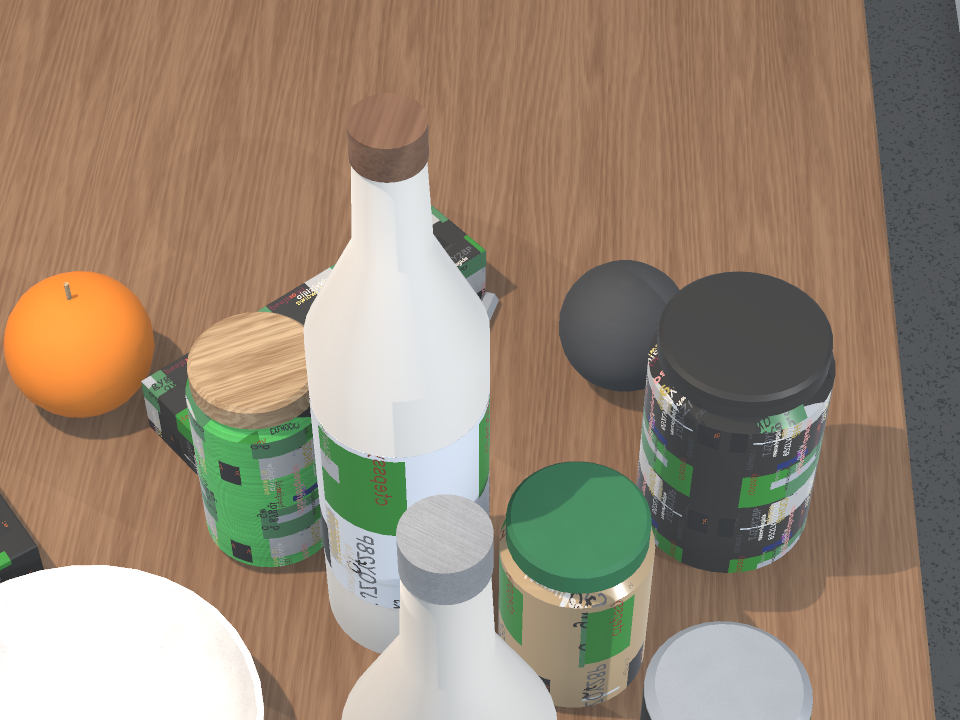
Operator: please estimate depth for the ball seen at [614, 322]
(Unit: inches) Answer in JSON.
Robot: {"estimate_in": 40.1}
Operator: Find the distance between the jar seen at [577, 579] and the camera. (Unit: inches) Answer in JSON.
Robot: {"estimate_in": 34.1}
Operator: In the actual world, the ball seen at [614, 322] is how far from the surface at [299, 232] (inches)? Answer in JSON.
Robot: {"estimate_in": 8.3}
Operator: Estimate the real-world distance between the surface at [32, 141] and the jar seen at [577, 579]. (Unit: inches) Answer in JSON.
Robot: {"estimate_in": 19.3}
